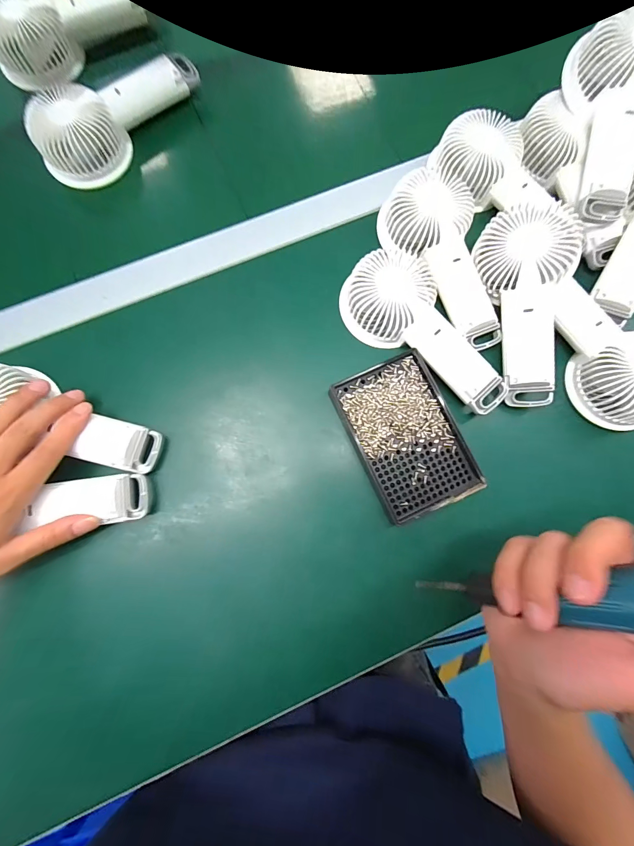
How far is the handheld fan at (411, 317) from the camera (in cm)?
30.6
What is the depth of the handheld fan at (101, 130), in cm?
34.4
